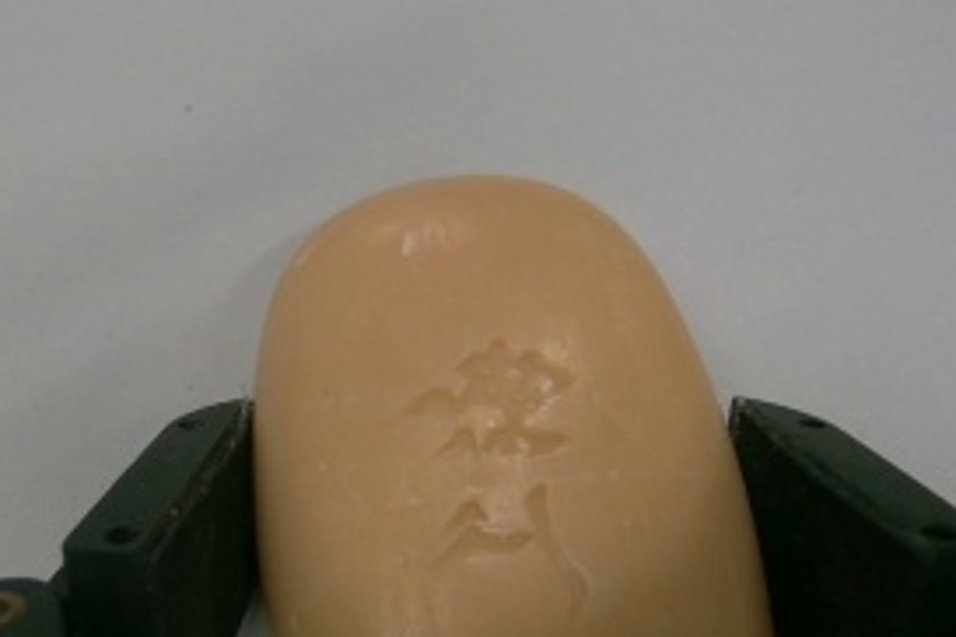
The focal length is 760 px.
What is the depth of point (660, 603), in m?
0.071
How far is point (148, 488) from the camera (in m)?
0.074
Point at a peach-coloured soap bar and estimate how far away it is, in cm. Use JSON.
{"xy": [513, 579], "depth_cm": 7.0}
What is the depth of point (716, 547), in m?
0.076
